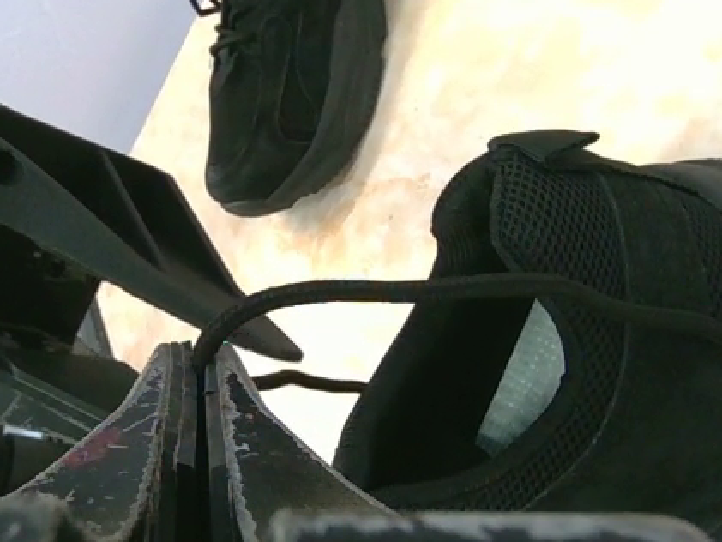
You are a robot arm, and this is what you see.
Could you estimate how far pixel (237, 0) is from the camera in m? About 0.394 m
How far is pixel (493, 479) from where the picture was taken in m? About 0.172 m
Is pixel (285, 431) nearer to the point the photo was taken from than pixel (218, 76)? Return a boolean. True
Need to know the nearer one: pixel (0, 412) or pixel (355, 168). Pixel (0, 412)
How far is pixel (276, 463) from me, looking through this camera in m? About 0.086 m
